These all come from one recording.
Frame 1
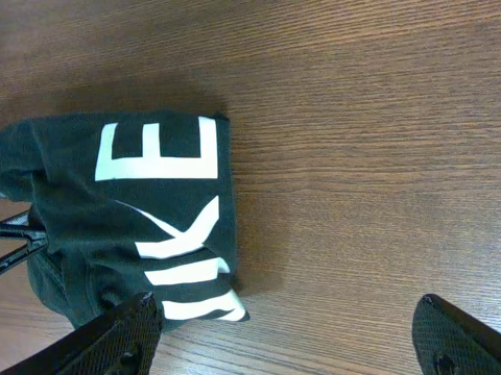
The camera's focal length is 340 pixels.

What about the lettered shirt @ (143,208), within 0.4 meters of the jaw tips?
yes
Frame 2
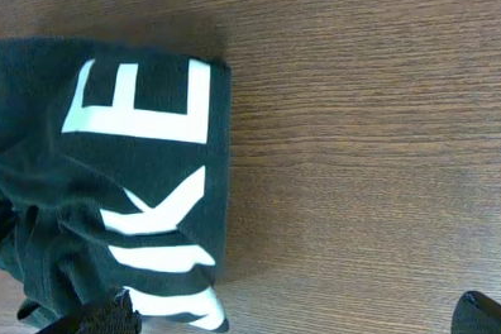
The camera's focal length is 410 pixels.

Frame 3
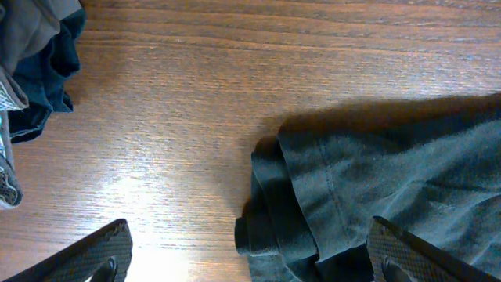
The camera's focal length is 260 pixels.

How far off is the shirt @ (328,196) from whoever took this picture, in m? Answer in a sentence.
Seen from the camera, the shirt @ (328,196) lies at a depth of 0.153 meters.
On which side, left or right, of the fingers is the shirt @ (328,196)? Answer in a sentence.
The shirt @ (328,196) lies to the gripper's right.
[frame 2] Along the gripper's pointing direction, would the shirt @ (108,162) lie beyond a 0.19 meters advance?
no
